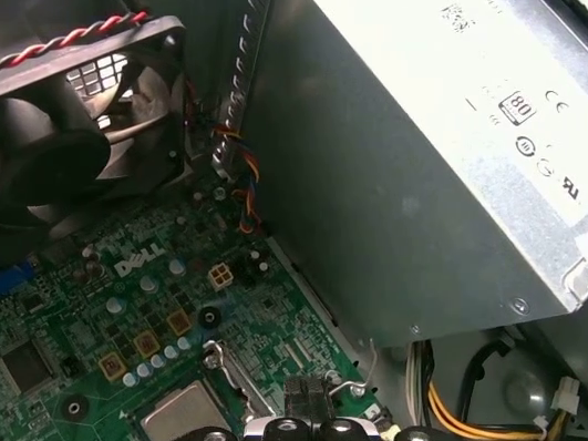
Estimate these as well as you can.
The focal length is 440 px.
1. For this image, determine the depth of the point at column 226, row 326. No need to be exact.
It's roughly 0.23 m from the lens.
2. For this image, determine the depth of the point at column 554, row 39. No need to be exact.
It's roughly 0.15 m from the lens.
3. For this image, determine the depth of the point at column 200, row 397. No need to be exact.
It's roughly 0.21 m from the lens.
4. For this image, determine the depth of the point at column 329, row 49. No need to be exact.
It's roughly 0.14 m from the lens.
